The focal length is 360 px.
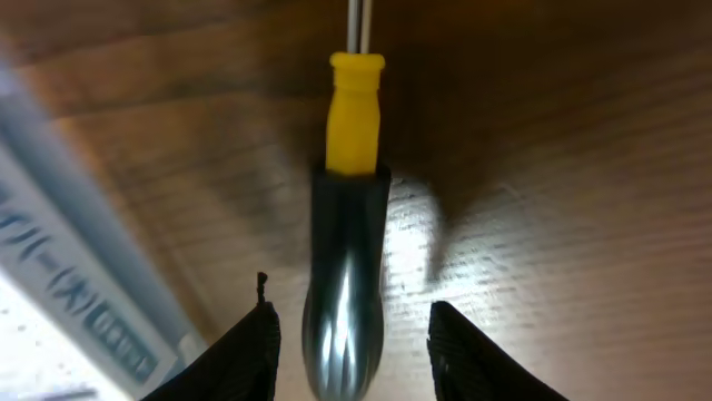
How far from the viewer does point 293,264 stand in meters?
0.106

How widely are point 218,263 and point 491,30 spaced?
95 millimetres

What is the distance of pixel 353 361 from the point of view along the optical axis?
8.7cm

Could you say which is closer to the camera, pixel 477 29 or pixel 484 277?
pixel 477 29

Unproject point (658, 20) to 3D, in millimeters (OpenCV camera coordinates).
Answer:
(58, -34, 68)

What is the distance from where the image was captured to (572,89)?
75 mm

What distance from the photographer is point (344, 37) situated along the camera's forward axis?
7.7 centimetres

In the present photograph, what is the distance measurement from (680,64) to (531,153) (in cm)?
3.1

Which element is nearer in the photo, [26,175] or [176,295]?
[26,175]

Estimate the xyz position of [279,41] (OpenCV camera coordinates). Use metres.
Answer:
(-0.016, -0.034, 0.079)

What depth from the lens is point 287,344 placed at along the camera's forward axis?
12.3cm

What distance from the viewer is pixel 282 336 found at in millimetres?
121

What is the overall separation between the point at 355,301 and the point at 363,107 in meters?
0.043

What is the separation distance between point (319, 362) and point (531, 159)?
0.070m

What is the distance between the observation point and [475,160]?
8.5 centimetres

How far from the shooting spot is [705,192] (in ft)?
0.264

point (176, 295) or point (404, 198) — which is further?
point (176, 295)

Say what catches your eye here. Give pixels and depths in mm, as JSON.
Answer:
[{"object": "handle", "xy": [350, 351], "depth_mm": 86}]
